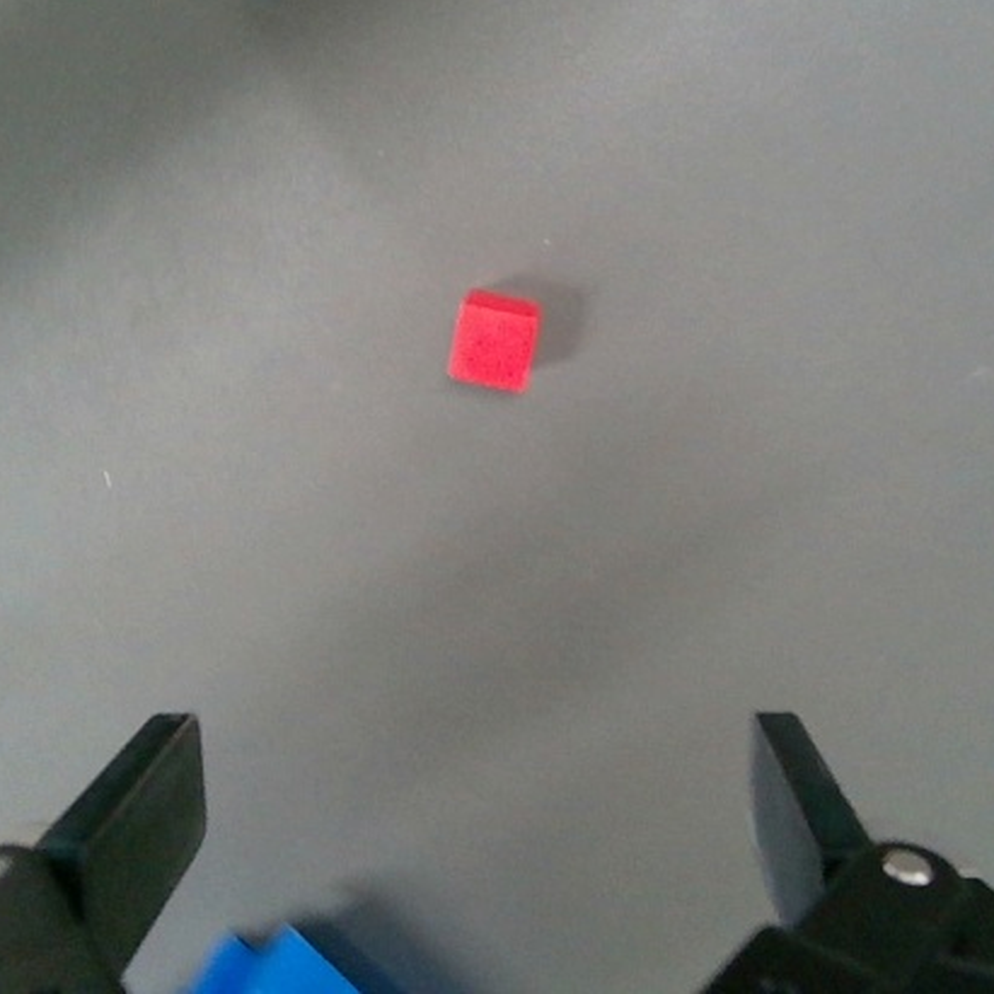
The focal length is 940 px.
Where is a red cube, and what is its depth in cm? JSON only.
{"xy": [499, 327], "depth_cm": 42.2}
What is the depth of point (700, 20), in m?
0.412
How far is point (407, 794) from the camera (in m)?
0.546
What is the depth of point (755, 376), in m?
0.457
